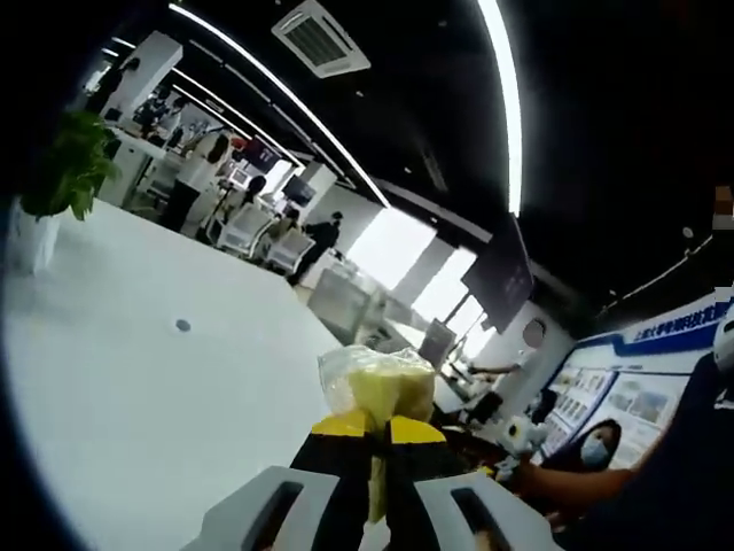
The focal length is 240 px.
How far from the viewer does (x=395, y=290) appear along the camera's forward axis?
462.1 centimetres

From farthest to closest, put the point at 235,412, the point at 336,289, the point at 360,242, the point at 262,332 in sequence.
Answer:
the point at 360,242 → the point at 336,289 → the point at 262,332 → the point at 235,412

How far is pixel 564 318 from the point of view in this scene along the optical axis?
3115 millimetres

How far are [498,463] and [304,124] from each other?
17.362 ft

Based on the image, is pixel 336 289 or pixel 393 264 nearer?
pixel 336 289

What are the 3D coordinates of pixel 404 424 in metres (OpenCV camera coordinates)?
(0.011, 0.055, 0.095)

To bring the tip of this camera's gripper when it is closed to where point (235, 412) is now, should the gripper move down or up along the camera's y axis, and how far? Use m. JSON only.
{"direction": "down", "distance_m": 0.157}

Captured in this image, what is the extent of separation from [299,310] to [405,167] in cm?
327.3

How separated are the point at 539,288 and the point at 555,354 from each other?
108.5cm

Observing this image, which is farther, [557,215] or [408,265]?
[408,265]

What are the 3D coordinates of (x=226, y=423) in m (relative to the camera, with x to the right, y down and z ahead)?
(-0.258, 0.212, 0.309)

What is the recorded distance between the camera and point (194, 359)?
361 mm

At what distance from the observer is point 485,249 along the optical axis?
2.602ft

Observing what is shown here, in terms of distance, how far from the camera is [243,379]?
1.427 feet

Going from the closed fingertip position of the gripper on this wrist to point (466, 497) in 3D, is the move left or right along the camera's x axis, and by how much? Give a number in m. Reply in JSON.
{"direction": "right", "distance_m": 0.028}

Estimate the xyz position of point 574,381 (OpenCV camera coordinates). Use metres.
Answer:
(2.336, 1.015, 2.082)

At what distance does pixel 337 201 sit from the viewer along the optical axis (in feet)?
18.257

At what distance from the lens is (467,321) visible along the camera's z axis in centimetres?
363.1

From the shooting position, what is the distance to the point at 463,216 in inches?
142.04

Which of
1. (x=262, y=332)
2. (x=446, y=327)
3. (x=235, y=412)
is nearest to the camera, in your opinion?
(x=235, y=412)

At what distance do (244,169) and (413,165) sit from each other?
2.382 m

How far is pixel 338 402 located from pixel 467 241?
14.929 ft

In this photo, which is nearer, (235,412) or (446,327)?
(235,412)

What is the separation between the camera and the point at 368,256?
16.326 ft

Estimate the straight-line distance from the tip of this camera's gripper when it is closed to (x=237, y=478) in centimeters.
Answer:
31.5

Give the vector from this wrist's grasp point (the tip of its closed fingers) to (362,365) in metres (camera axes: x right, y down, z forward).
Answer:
(-0.006, -0.014, 0.001)

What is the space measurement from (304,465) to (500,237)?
3.006 feet
